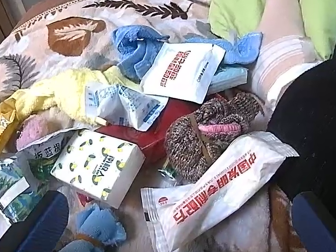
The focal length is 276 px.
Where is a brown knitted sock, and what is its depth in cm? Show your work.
Location: (207, 137)
Edges: (169, 165), (247, 92)
Span in pixels = √((247 - 169)² + (165 - 92)²) = 107 px
Actual span ≈ 9.0 cm
Distance = focal length × actual span / span in pixels = 276 × 9.0 / 107 = 23.2 cm
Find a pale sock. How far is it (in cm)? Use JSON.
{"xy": [278, 57], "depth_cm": 28.4}
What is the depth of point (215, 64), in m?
0.287
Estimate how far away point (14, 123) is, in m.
0.273
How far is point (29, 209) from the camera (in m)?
0.225
